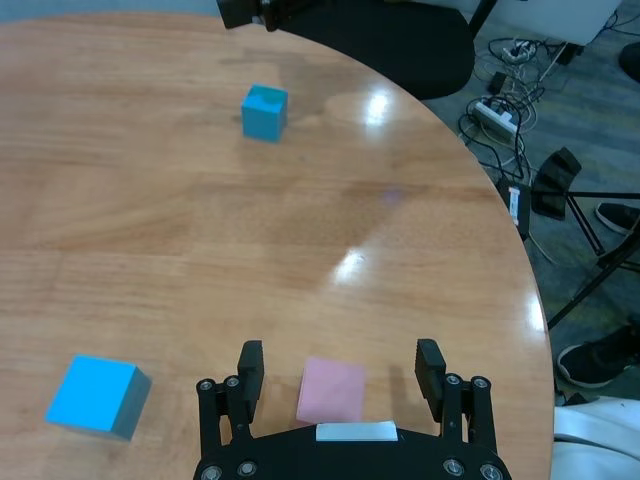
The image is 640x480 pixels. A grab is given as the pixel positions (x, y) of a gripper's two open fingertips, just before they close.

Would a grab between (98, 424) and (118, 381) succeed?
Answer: No

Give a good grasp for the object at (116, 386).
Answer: [[82, 469], [130, 345]]

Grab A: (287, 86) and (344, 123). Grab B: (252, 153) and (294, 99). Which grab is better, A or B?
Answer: B

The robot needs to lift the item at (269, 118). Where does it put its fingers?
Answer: [[235, 115], [296, 129]]

